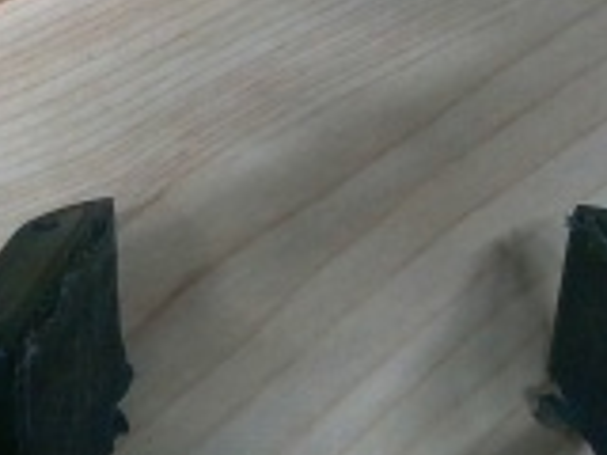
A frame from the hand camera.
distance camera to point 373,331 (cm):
11.0
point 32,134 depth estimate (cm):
12.1
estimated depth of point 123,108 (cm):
12.4
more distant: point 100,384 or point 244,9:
point 244,9
